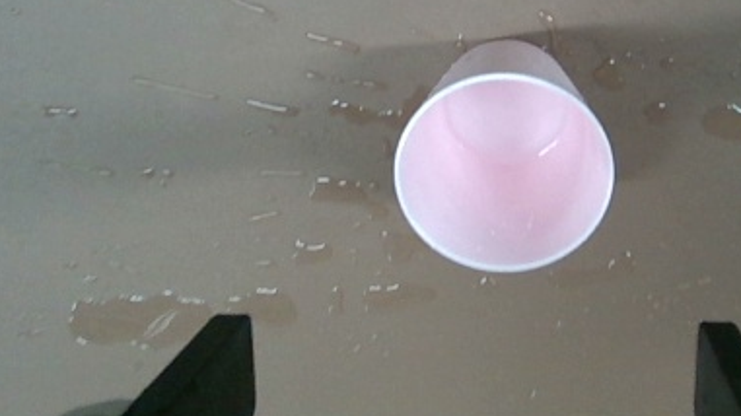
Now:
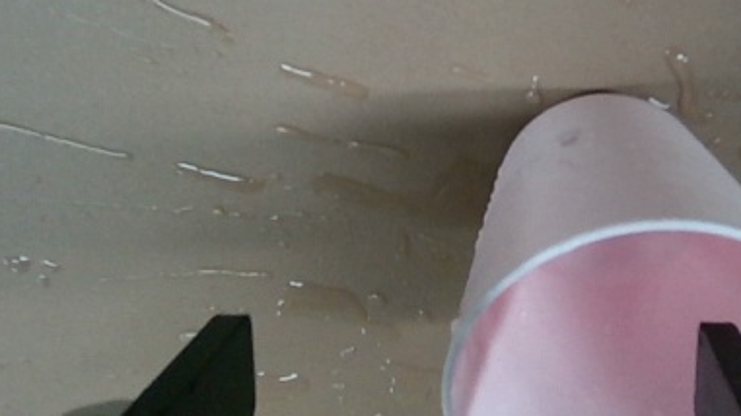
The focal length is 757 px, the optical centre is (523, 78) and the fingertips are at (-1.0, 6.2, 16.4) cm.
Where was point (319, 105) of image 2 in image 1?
[331, 58]
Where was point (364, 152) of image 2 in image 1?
[359, 87]
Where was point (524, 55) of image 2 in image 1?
[453, 19]
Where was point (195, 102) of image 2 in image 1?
[256, 60]
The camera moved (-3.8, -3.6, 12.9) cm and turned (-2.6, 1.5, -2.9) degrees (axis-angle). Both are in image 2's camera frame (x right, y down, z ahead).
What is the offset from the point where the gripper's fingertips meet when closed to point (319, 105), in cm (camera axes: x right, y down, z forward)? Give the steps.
In image 1: (331, 58)
Lens distortion: small
Corrected for the turn = (331, 58) rotated by (2.6, -1.5, 2.9) degrees = (311, 13)
Parallax in y = 13 − 105 = -92 px
Pixels from centre = 13 − 78 = -65 px
Depth = (focal length × move down − pixels from centre × move ahead) / parallax = (757 × (-3.6) − (-65) × 12.9) / (-92) = (-2725.2 − (-838.5)) / (-92) = -1886.7 / (-92) = 20.5 cm
Right of the camera = (x − centre x) × depth / focal length = (319 − 523) × 20.5 / 757 = -5.5 cm
Down from the camera = (y − centre y) × depth / focal length = (105 − 78) × 20.5 / 757 = 0.7 cm
From the fingertips = (right, down, depth) − fingertips = (-5.5, 0.7, 20.5) − (-1.0, 6.2, 16.4) = (-4.5, -5.5, 4.1) cm
Between the fingers? no
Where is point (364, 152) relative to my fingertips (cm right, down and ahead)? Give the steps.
In image 1: (359, 87)
Lens distortion: small
Corrected for the turn = (359, 87) rotated by (2.6, -1.5, 2.9) degrees = (339, 44)
Parallax in y = 44 − 152 = -108 px
Pixels from centre = 44 − 78 = -34 px
Depth = (focal length × move down − pixels from centre × move ahead) / parallax = (757 × (-3.6) − (-34) × 12.9) / (-108) = (-2725.2 − (-438.6)) / (-108) = -2286.6 / (-108) = 21.2 cm
Right of the camera = (x − centre x) × depth / focal length = (364 − 523) × 21.2 / 757 = -4.5 cm
Down from the camera = (y − centre y) × depth / focal length = (152 − 78) × 21.2 / 757 = 2.1 cm
From the fingertips = (right, down, depth) − fingertips = (-4.5, 2.1, 21.2) − (-1.0, 6.2, 16.4) = (-3.5, -4.1, 4.8) cm
Between the fingers? no
